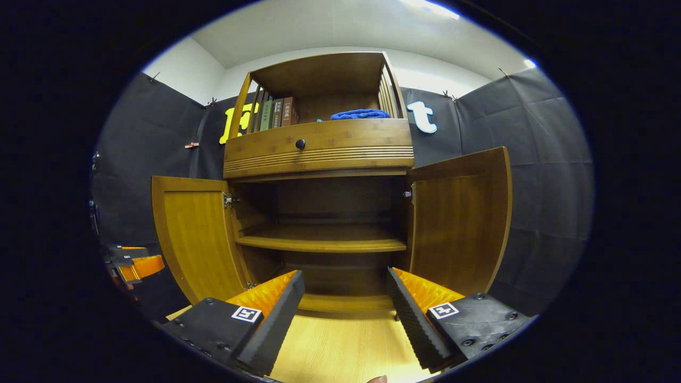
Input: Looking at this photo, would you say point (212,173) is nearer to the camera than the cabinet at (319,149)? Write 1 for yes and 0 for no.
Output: 0
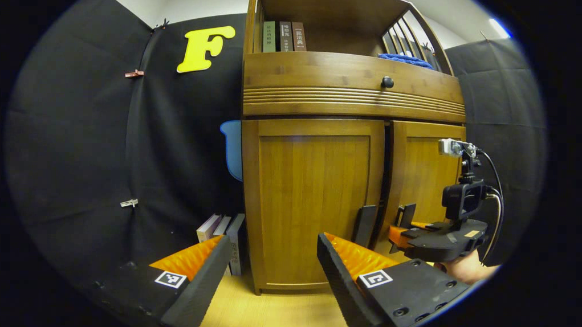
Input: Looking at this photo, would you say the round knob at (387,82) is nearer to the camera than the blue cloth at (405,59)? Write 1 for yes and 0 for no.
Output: 1
